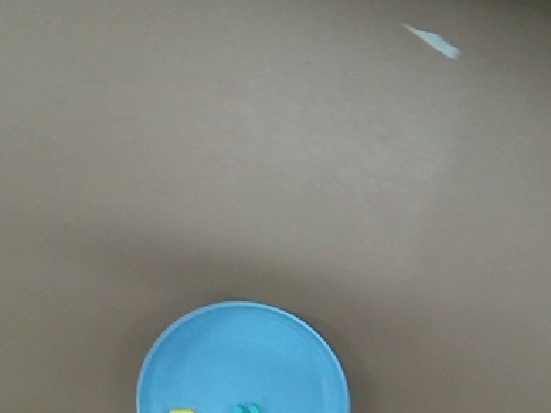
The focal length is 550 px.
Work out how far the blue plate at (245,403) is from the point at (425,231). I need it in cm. 23.7
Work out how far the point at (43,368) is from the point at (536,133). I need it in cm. 51.8
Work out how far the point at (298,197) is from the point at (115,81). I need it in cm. 20.1
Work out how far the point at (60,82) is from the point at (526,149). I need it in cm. 43.4
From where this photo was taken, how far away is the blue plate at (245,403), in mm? 516
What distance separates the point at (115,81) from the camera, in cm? 51.7
